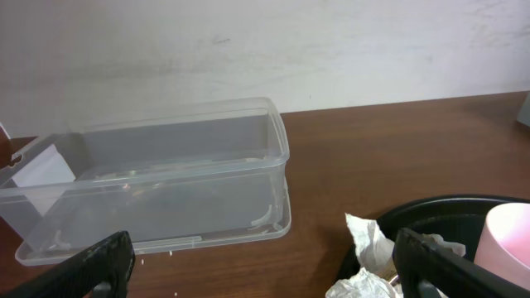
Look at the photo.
Q1. How far above or below the gripper's pointing line is the small pink cup in the wrist camera image, in millimetres?
A1. 69 millimetres down in the tool frame.

Q2. The small pink cup sideways from the fingers: how far, in millimetres?
A2. 162 millimetres right, roughly.

